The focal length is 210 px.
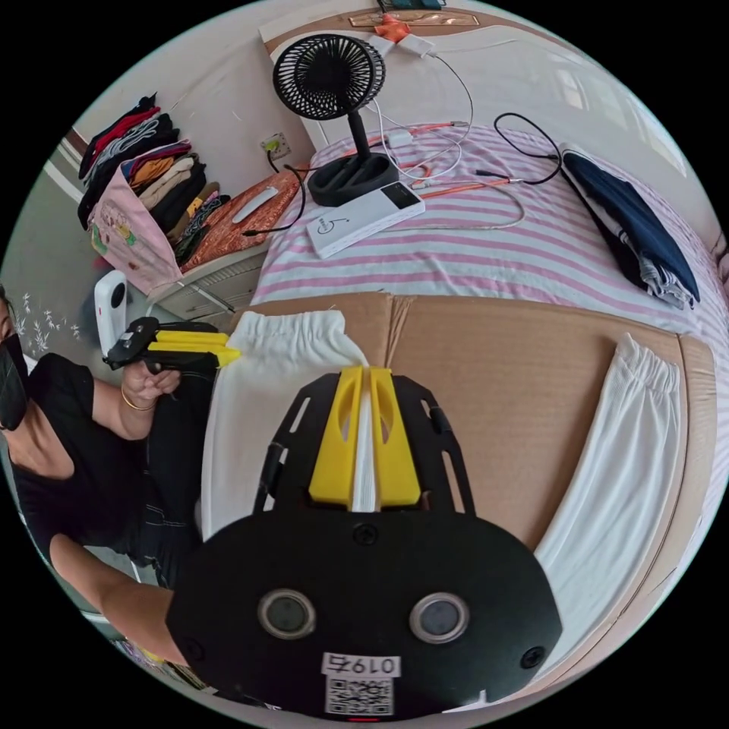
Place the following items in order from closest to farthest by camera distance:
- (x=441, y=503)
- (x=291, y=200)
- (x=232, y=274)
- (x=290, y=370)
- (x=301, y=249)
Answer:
(x=441, y=503) → (x=290, y=370) → (x=301, y=249) → (x=291, y=200) → (x=232, y=274)

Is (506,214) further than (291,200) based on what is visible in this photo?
No

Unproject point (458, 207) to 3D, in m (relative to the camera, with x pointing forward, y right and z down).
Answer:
(0.367, 0.207, -0.359)

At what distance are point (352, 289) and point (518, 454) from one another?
0.37m

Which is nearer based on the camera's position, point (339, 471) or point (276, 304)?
point (339, 471)

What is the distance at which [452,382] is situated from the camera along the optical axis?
0.26 m

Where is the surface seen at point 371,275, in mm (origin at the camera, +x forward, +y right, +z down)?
(378, 13, -179)

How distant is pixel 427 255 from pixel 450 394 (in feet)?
0.88

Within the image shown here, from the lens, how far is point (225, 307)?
1.21 meters

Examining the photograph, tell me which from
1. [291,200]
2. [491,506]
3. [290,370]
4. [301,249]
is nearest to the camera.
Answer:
[491,506]

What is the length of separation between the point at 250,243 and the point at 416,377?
28.13 inches

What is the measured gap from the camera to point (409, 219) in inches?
14.93

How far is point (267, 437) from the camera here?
0.32 meters

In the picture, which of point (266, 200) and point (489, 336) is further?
point (266, 200)

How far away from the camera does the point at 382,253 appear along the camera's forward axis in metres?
0.39

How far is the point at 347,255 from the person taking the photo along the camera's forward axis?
1.323 feet

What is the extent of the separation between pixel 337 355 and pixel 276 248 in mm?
411

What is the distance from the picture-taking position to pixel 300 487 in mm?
61

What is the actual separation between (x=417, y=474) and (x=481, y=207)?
544mm

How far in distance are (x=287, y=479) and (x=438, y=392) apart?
23.4cm

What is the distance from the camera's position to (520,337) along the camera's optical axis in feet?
0.83

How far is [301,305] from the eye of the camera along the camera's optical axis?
35.1 cm

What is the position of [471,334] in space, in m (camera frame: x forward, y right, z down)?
(0.271, 0.146, -0.050)
